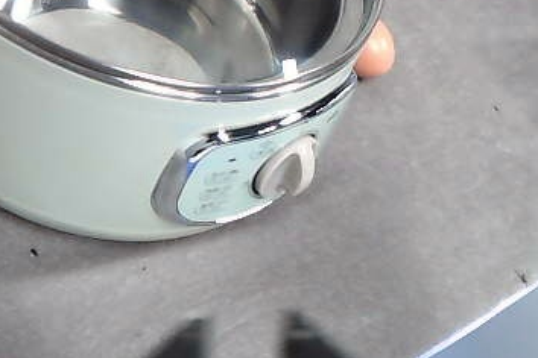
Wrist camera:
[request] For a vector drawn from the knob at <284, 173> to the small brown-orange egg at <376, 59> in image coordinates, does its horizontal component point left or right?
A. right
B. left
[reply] A.
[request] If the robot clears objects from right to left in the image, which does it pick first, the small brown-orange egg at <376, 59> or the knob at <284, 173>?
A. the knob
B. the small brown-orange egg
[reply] B.
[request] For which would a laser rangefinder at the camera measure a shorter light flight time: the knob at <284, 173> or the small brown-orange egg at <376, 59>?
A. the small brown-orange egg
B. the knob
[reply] B.
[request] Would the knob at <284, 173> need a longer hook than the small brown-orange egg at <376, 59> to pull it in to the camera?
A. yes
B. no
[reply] B.
